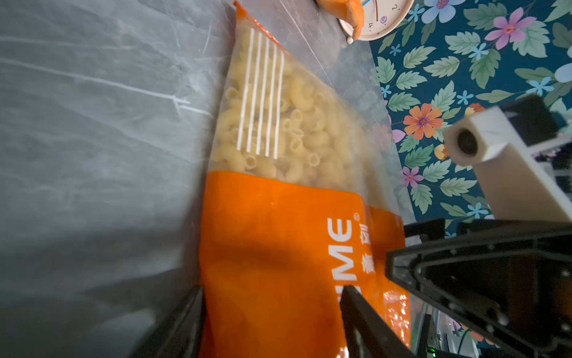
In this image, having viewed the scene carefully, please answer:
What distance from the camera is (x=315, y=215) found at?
123 millimetres

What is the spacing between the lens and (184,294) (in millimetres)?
95

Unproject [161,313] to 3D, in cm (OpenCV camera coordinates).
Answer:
(-5.5, 5.6, 8.7)

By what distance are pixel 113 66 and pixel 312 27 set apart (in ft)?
0.893

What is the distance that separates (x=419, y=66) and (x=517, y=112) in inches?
21.18

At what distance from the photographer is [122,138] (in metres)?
0.089

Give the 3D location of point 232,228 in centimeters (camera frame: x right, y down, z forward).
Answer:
(-2.7, 2.3, 9.9)

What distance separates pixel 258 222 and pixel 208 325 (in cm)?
4.7

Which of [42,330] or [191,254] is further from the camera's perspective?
[191,254]

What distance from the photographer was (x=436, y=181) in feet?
1.869

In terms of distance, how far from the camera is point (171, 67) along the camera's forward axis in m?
0.115

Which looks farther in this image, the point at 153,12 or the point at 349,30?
the point at 349,30

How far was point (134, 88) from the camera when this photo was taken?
0.320 ft

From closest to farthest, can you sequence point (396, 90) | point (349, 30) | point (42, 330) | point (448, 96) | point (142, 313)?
1. point (42, 330)
2. point (142, 313)
3. point (349, 30)
4. point (448, 96)
5. point (396, 90)

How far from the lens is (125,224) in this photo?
0.273 ft

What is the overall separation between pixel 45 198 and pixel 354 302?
0.122 m

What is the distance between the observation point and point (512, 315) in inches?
4.18

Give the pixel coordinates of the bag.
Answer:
[280,243]
